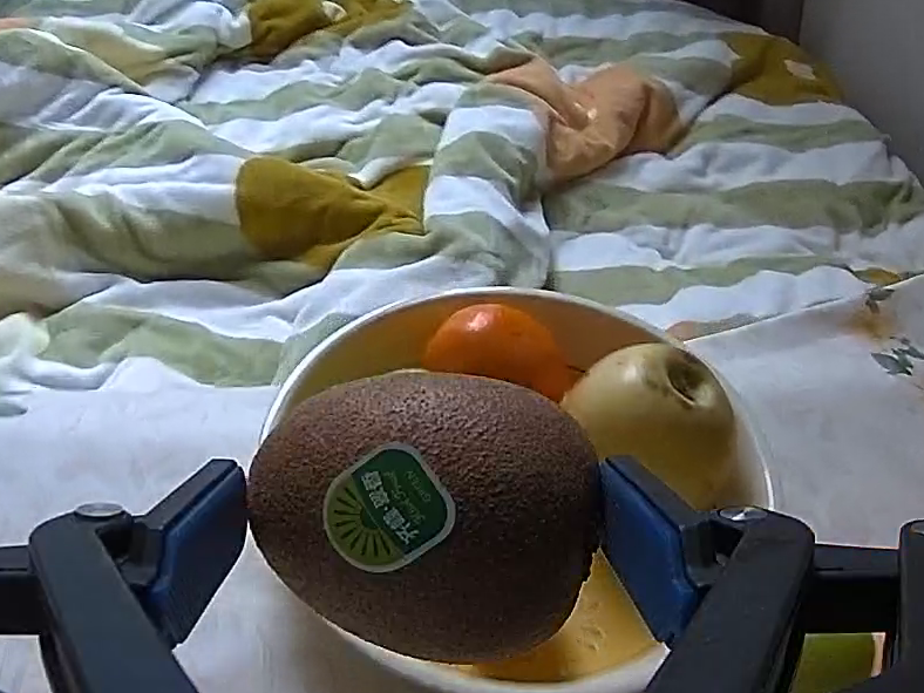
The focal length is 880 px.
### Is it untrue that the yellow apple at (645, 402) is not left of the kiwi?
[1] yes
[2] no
2

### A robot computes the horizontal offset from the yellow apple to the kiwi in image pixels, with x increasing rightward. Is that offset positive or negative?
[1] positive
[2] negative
2

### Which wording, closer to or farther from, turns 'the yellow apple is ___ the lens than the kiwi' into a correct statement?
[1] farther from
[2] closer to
1

